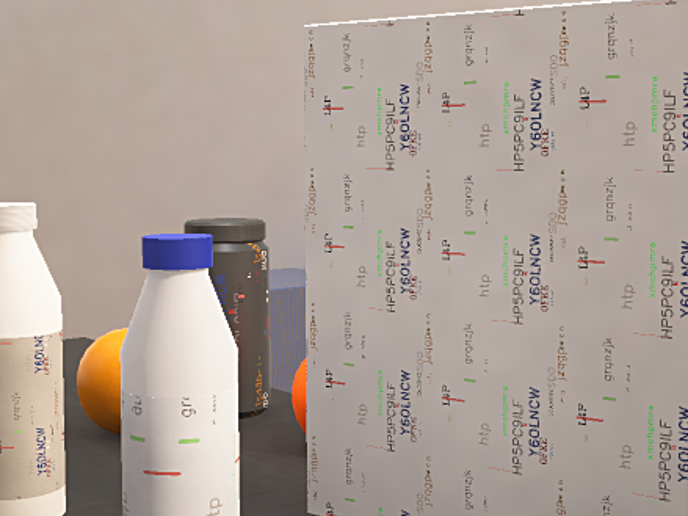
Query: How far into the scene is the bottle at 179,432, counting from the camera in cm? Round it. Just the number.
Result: 50
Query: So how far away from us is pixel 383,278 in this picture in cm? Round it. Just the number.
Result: 62
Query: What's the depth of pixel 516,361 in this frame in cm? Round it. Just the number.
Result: 58
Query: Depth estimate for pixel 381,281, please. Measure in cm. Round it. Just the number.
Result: 62
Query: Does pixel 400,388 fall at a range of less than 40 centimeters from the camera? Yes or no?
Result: no
